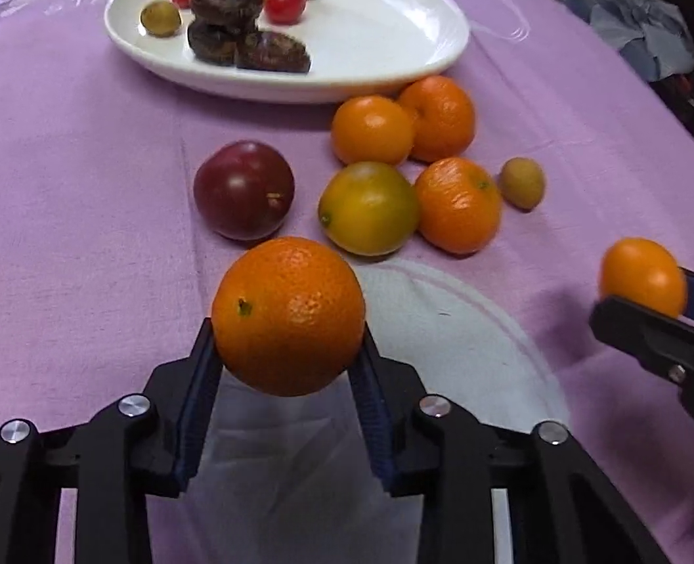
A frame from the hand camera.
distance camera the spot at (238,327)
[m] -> From the viewpoint of this photo, the spot at (238,327) is 0.097m away.
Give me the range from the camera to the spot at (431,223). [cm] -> Looking through the camera, the spot at (431,223) is about 16.5cm away.
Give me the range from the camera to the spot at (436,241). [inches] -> The spot at (436,241) appears at a camera distance of 6.7in.
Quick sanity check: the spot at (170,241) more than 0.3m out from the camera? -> No.
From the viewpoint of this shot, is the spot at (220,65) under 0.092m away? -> No.
